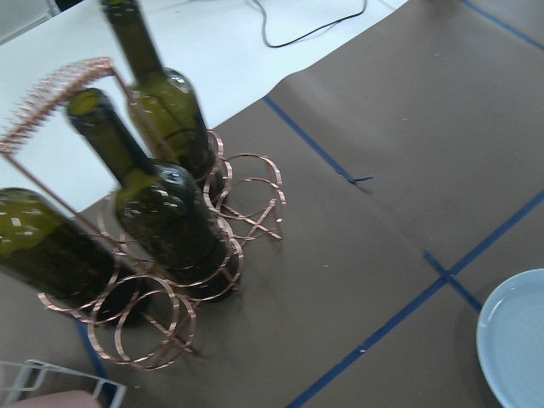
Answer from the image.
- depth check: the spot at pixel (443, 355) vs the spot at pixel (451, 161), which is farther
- The spot at pixel (451, 161).
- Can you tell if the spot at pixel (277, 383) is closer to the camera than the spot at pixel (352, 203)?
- Yep.
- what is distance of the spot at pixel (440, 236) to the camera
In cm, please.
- 51.3 cm.
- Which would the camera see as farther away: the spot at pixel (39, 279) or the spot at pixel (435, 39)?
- The spot at pixel (435, 39).
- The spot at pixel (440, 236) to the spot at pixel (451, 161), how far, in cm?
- 12.0 cm.
